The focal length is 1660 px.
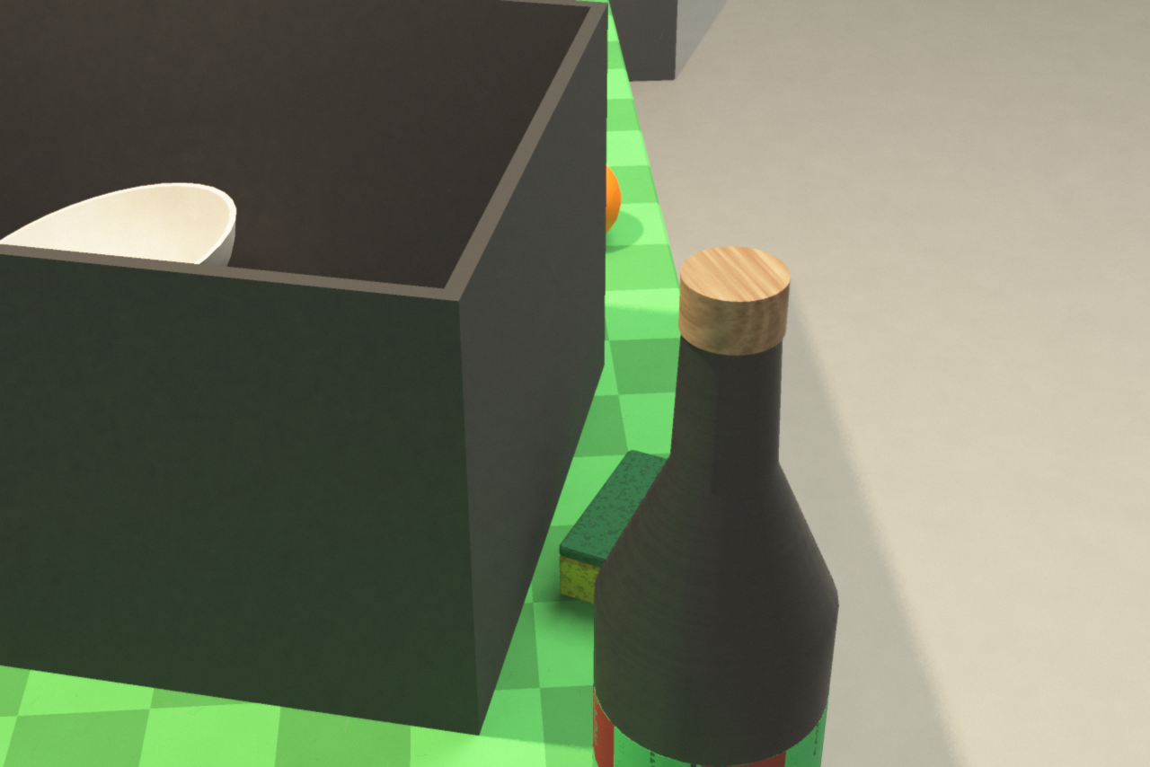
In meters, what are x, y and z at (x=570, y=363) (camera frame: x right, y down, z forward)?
(-0.002, -0.010, 0.849)

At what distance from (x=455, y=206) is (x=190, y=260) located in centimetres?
15.6

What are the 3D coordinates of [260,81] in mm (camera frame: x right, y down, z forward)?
(-171, -164, 898)

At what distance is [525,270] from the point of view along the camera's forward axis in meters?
0.71

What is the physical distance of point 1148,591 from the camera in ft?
6.04

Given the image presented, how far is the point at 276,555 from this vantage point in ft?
2.25

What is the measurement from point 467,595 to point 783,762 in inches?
7.81

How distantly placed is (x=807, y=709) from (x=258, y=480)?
0.851 ft

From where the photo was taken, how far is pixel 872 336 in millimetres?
2282

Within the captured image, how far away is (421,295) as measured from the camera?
601 mm

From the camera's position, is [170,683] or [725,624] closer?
[725,624]

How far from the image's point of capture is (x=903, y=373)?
2.21 meters

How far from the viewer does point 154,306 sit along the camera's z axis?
626mm

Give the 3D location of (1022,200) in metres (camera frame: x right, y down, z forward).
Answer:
(0.706, -0.288, 2.614)

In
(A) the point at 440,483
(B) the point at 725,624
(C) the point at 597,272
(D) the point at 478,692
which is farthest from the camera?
(C) the point at 597,272

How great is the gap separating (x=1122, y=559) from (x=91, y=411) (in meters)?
1.48

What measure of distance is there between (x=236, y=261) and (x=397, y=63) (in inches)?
6.66

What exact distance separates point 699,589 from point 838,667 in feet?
4.28

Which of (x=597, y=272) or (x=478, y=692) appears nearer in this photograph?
(x=478, y=692)

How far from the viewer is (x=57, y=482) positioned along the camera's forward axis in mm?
686

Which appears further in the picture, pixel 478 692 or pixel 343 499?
pixel 478 692

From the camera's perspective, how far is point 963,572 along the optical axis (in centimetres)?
186.7

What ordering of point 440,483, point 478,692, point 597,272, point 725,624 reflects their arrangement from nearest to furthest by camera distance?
point 725,624
point 440,483
point 478,692
point 597,272
